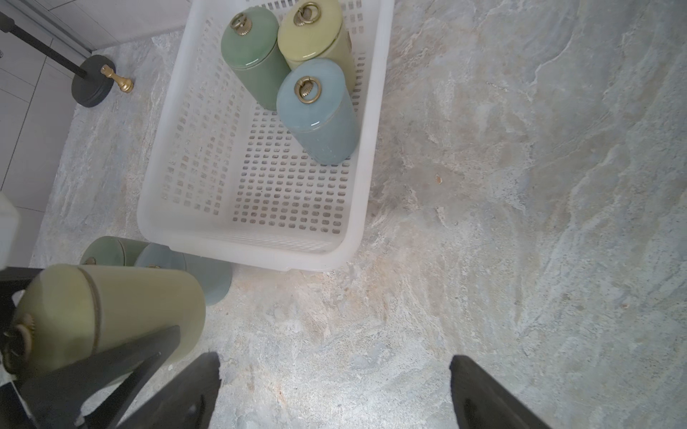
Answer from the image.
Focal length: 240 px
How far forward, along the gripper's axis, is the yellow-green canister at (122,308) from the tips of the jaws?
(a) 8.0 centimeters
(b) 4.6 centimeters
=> (b)
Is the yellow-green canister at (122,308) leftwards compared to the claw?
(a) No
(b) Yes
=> (b)
